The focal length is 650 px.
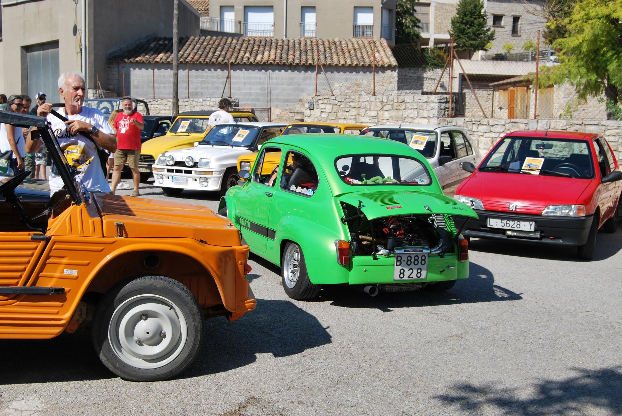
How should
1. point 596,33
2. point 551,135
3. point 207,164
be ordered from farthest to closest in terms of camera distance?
point 596,33 > point 207,164 > point 551,135

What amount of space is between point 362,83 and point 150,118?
12.5 metres

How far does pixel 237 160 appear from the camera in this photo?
43.1ft

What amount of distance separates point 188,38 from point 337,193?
28.5 meters

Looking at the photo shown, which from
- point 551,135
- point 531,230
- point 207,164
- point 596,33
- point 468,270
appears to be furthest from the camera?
point 596,33

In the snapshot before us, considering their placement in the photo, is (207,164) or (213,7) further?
(213,7)

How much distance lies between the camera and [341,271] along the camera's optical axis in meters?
5.99

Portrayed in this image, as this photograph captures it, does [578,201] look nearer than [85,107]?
No

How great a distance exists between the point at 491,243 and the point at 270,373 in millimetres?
6483

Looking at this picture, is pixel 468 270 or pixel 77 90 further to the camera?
pixel 468 270

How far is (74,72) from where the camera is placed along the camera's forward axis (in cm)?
577

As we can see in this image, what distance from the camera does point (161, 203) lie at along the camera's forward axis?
17.5 ft

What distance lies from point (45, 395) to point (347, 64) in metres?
26.4

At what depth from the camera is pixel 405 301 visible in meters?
6.75

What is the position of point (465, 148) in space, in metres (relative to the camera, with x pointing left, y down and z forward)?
(-3.10, -1.19, 12.99)

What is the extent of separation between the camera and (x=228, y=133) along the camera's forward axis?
14.5m

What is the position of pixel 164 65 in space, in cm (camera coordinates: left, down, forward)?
(684, -664, 3022)

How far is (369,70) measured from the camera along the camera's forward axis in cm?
2934

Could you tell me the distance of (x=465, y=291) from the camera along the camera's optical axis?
7.16 meters

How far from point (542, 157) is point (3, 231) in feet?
25.6

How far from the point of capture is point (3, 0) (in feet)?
106

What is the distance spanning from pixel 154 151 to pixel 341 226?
9930 millimetres

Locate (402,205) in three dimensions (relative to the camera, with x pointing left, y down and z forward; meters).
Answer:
(-0.84, -0.02, 5.96)
